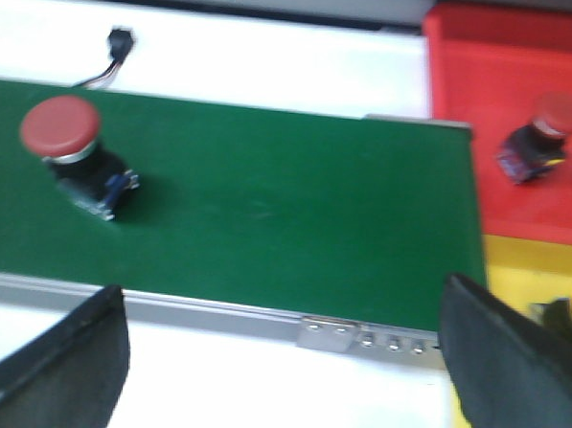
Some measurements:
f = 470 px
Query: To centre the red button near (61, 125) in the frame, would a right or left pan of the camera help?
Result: Left.
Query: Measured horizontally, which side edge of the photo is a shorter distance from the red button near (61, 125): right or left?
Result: Left.
